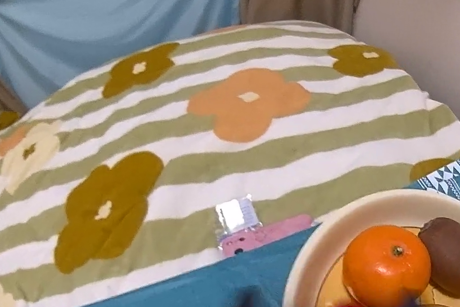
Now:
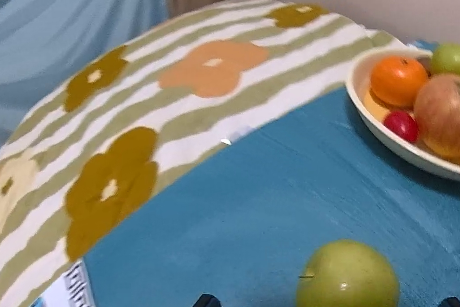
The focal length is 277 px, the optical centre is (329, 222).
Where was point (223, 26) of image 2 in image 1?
[279, 53]
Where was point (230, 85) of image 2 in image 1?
[255, 131]
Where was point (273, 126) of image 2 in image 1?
[205, 279]
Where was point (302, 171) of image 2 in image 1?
out of view
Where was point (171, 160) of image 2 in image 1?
[161, 208]
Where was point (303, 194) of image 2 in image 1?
out of view
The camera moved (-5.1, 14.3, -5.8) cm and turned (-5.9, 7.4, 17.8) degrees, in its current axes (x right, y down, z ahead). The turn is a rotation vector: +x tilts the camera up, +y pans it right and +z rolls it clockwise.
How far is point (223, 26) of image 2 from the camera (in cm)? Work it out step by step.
Same point in image 1: (279, 53)
Lens distortion: too large to triangulate
Depth ≈ 68.3 cm
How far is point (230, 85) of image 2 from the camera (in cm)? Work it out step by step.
Same point in image 1: (255, 131)
Lens distortion: too large to triangulate
Depth ≈ 55.2 cm
